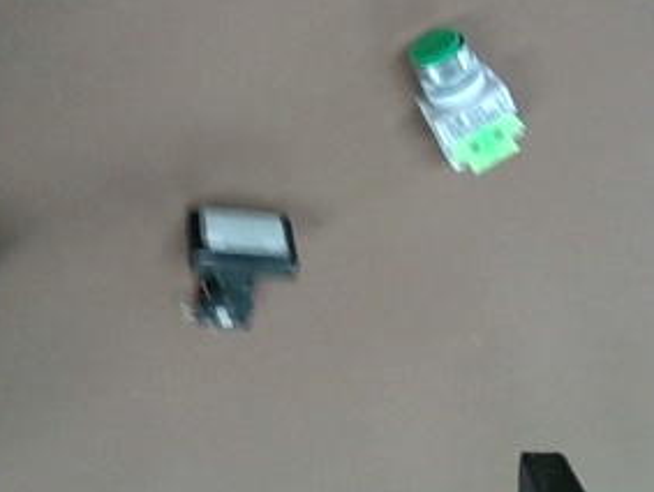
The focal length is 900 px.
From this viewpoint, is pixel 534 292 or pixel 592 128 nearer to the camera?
pixel 592 128

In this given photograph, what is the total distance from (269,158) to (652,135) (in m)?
0.204

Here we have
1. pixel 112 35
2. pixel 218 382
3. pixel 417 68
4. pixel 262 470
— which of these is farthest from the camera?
pixel 262 470

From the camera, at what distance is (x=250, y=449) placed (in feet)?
1.715

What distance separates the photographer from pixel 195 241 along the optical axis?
41.5 cm

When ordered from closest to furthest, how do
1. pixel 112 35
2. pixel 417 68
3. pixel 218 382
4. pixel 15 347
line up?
1. pixel 112 35
2. pixel 417 68
3. pixel 15 347
4. pixel 218 382

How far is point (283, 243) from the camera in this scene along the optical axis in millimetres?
421

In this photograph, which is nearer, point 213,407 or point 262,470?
point 213,407

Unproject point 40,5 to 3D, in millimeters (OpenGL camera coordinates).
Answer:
(-119, 99, -359)

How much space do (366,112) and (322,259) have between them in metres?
0.084

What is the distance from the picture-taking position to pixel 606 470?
1.989 ft

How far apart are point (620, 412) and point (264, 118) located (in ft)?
1.034

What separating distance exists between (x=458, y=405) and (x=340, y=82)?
22.5cm

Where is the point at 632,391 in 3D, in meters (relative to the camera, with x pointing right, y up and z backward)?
(0.189, -0.089, -0.571)

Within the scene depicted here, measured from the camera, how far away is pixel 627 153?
47.0 cm

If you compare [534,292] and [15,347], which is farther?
[534,292]

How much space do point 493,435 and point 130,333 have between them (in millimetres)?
236

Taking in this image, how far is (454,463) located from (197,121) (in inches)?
11.21

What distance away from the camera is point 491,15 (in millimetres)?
408

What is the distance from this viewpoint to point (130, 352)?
46.7 centimetres

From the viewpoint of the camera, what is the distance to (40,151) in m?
0.395

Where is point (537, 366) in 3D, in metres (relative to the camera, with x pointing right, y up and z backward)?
(0.123, -0.069, -0.540)

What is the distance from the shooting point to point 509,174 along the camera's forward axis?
459 mm
